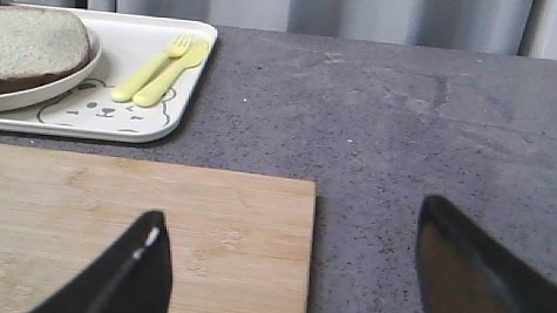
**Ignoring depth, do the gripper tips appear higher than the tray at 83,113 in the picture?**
No.

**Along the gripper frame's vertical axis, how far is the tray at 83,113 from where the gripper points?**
Move the gripper 13.2 cm down.

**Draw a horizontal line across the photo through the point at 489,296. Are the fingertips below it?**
No.

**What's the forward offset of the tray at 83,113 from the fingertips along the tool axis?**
Roughly 37.9 cm.

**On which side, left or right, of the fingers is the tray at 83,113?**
Easy: left.

